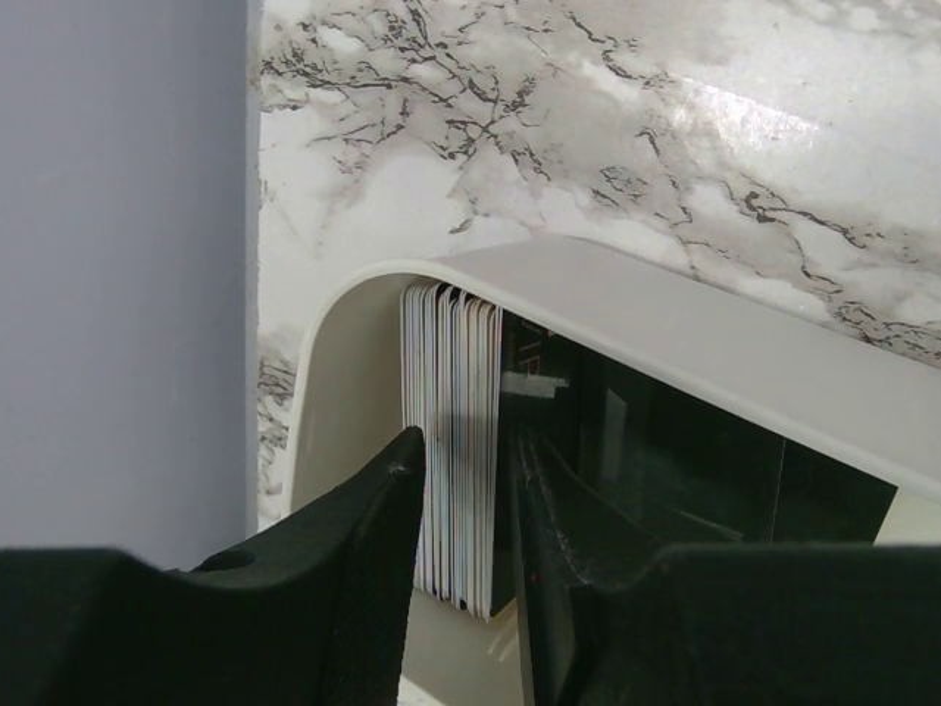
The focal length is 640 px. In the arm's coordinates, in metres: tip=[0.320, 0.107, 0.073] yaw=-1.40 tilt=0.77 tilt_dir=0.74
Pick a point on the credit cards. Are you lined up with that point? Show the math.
Credit cards: pixel (455, 368)
Going straight down, the gripper lands at: (471, 437)
Offset right in the picture: about -0.004 m
Offset up in the picture: about 0.017 m
Picture right, in the arm's axes = (cos(yaw), sin(yaw)) = (cos(-1.40), sin(-1.40)) = (0.170, -0.985)
Picture up, in the arm's axes = (-sin(yaw), cos(yaw)) = (0.985, 0.170)
Move = offset right * picture right + offset up * picture up = -0.004 * (0.170, -0.985) + 0.017 * (0.985, 0.170) = (0.016, 0.007) m
Target = tip + move = (0.320, 0.107) + (0.016, 0.007) = (0.336, 0.114) m
Distance to move = sqrt(0.016^2 + 0.007^2) = 0.017 m
Lined up (within 0.02 m)? 0.017 < 0.02, so yes
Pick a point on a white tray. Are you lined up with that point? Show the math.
White tray: pixel (752, 353)
Going straight down, the gripper lands at: (471, 437)
Offset right in the picture: about 0.059 m
Offset up in the picture: about 0.025 m
Picture right, in the arm's axes = (cos(yaw), sin(yaw)) = (cos(-1.40), sin(-1.40)) = (0.170, -0.985)
Picture up, in the arm's axes = (-sin(yaw), cos(yaw)) = (0.985, 0.170)
Move = offset right * picture right + offset up * picture up = 0.059 * (0.170, -0.985) + 0.025 * (0.985, 0.170) = (0.035, -0.054) m
Target = tip + move = (0.320, 0.107) + (0.035, -0.054) = (0.355, 0.053) m
Distance to move = sqrt(0.035^2 + (-0.054)^2) = 0.064 m
Lined up (within 0.02 m)? 0.064 >= 0.02, so no
